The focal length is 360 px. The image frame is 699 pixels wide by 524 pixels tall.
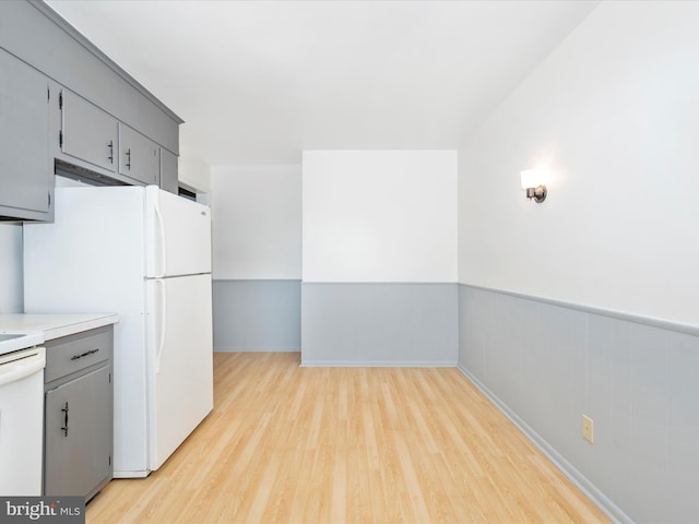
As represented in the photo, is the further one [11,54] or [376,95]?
[376,95]

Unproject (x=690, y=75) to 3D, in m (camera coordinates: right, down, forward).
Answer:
(1.27, -0.69, 1.35)

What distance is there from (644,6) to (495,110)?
1.56 m

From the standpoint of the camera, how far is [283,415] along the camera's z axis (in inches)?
114

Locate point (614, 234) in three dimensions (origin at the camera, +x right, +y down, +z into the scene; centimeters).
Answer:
(126, -13, 172)

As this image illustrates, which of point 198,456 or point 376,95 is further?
point 376,95

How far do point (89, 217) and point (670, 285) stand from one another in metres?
2.80

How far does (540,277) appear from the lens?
2379 millimetres

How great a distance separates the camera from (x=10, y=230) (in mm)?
2051

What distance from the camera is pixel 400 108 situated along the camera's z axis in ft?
9.88

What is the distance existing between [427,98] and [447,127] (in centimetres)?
72

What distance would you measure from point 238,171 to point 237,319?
1.97 metres

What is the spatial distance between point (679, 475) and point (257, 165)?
4.72 meters

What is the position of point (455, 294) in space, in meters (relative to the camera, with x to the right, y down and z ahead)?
(1.24, 0.37, 4.20)

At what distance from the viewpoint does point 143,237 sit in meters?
2.05

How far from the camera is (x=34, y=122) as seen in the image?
5.61ft

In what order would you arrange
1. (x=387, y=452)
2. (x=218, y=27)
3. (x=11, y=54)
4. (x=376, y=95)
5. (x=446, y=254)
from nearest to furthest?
(x=11, y=54) → (x=218, y=27) → (x=387, y=452) → (x=376, y=95) → (x=446, y=254)

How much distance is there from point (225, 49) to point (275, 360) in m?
3.36

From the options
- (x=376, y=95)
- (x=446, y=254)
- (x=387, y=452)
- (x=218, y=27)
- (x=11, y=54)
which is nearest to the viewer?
(x=11, y=54)

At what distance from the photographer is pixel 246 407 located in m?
3.04

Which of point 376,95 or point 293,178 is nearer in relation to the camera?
point 376,95

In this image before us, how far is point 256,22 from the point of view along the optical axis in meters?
1.89

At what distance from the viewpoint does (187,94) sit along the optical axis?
2.70 m
